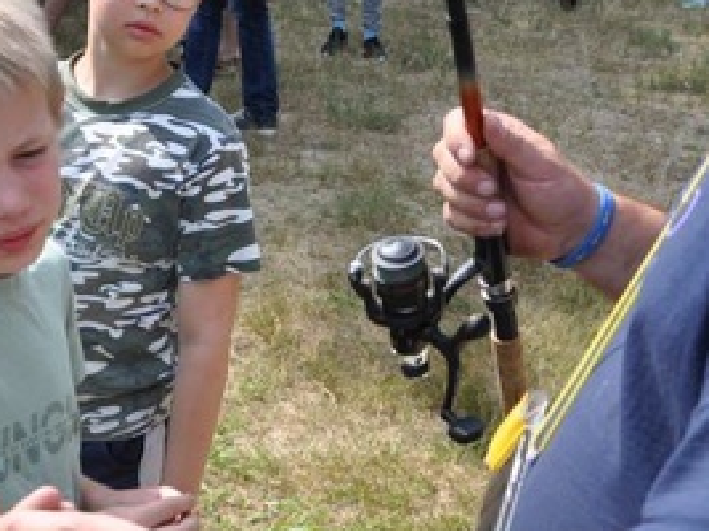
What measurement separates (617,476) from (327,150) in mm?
6987

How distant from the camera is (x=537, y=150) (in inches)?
93.7

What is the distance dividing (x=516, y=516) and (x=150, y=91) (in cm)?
139

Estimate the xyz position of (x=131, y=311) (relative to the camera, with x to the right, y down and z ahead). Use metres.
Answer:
(-0.41, 0.09, 2.88)

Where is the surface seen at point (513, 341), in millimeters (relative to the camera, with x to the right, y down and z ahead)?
(254, 122, 2641)

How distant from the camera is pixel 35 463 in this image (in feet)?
6.96

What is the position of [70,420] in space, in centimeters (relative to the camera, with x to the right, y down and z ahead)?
(-40, 22, 221)

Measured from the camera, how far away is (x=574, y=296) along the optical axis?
6.73 m

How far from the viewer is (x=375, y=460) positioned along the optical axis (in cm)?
507

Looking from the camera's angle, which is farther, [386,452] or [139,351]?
[386,452]

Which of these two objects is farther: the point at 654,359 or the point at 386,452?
the point at 386,452

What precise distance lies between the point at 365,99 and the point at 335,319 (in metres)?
3.44

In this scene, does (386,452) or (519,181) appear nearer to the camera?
(519,181)

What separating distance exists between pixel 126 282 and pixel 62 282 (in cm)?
57

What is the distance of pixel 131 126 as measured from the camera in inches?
111

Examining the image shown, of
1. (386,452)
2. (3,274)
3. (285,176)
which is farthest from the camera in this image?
(285,176)

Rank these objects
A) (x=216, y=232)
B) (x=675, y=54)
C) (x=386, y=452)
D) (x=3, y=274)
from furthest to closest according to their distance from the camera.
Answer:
(x=675, y=54) > (x=386, y=452) > (x=216, y=232) > (x=3, y=274)

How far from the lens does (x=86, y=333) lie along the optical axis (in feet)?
9.44

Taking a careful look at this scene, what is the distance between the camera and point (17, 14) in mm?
2050

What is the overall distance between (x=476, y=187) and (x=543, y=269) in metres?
4.68

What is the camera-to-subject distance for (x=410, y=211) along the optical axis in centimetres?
753

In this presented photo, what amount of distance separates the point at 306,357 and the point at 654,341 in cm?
439

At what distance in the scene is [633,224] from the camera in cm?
238
